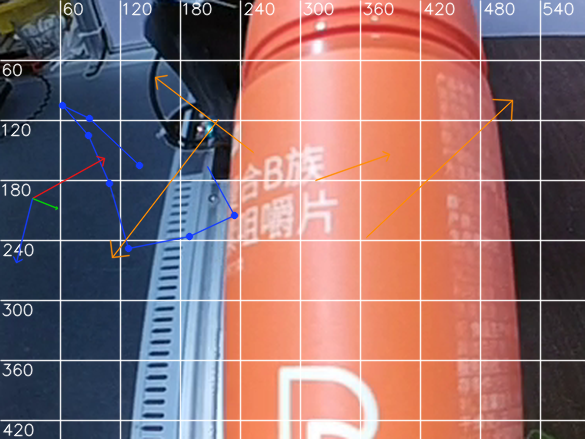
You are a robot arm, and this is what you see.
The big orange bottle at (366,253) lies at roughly seventy-one millimetres from the camera.
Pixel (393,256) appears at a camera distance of seventy-one millimetres.
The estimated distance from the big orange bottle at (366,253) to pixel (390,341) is twelve millimetres.
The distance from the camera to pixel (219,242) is five hundred two millimetres.
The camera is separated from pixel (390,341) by sixty-eight millimetres.
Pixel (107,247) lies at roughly five hundred fourteen millimetres from the camera.
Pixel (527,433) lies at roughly three hundred forty-seven millimetres from the camera.
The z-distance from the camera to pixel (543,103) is five hundred eighty millimetres.
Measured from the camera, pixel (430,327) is sixty-nine millimetres away.
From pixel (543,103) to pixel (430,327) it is six hundred four millimetres.
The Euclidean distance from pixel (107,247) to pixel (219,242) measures one hundred nineteen millimetres.
